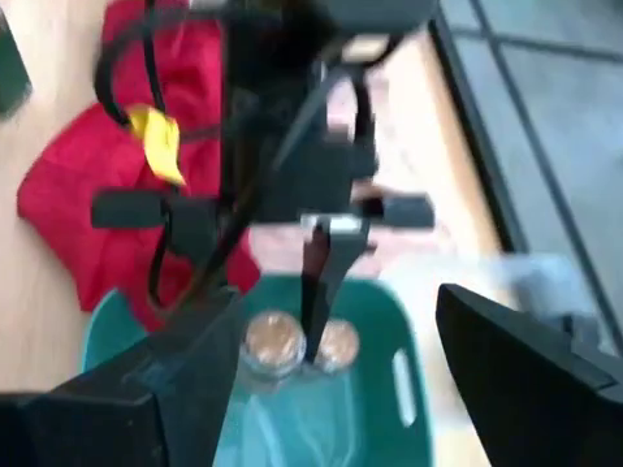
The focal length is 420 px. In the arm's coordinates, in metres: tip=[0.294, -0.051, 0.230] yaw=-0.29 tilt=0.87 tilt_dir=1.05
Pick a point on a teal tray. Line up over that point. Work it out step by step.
Teal tray: at (385, 388)
Going straight down, the gripper lands at: (227, 399)
Gap right in the image ≈ 0.111 m
Gap up in the image ≈ 0.007 m
Image right, in the arm's axes = (cos(yaw), sin(yaw)) = (cos(-0.29), sin(-0.29)) = (0.958, -0.286)
Image up, in the arm's axes = (-sin(yaw), cos(yaw)) = (0.286, 0.958)
Move = gap right * image right + gap up * image up = 0.111 * (0.958, -0.286) + 0.007 * (0.286, 0.958) = (0.108, -0.025) m
Goal = tip + move = (0.294, -0.051) + (0.108, -0.025) = (0.402, -0.076) m
Distance to move = sqrt(0.108^2 + (-0.025)^2) = 0.111 m
Lined up already (within 0.02 m)? 0.111 >= 0.02, so no
